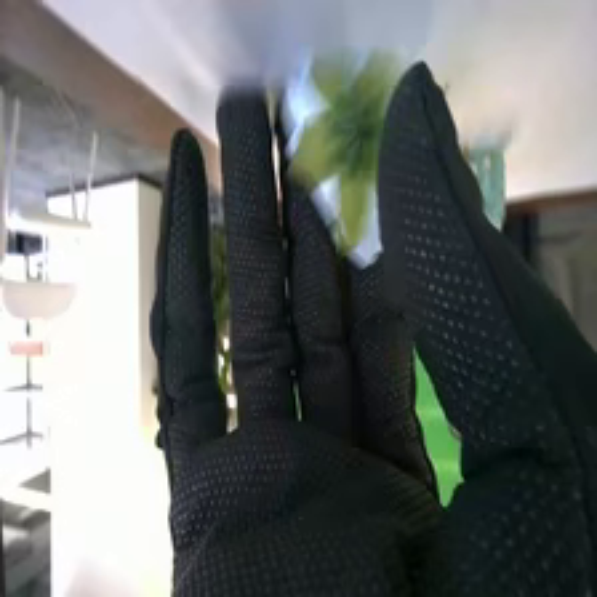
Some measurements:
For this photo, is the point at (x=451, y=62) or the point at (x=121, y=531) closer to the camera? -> the point at (x=451, y=62)
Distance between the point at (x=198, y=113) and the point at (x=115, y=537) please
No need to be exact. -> roughly 12 ft
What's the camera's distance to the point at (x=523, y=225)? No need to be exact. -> roughly 2 ft
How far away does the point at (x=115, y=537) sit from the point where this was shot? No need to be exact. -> roughly 10 ft
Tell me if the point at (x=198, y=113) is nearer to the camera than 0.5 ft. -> yes
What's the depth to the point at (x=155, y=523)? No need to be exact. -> roughly 10 ft
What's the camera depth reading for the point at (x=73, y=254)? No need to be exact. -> roughly 10 ft
